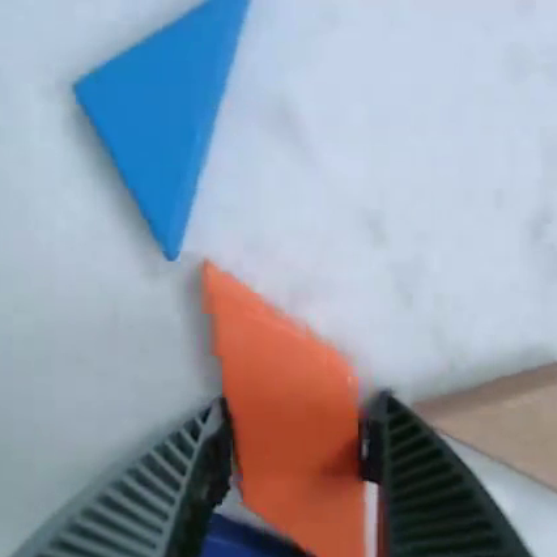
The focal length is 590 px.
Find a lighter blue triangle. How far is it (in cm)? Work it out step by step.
Location: (166, 111)
Edges: (74, 92), (211, 130)
Apparent size = √((211 - 74)² + (130 - 92)²) = 142 px
Actual size ≈ 2.2 cm
Depth = focal length × actual size / apparent size = 590 × 2.2 / 142 = 9.1 cm
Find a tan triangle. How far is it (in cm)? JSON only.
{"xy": [531, 424], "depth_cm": 11.0}
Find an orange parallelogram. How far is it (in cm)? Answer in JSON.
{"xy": [284, 379], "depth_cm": 10.7}
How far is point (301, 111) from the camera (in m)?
0.102
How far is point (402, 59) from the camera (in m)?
0.100
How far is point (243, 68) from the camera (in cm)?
10.0
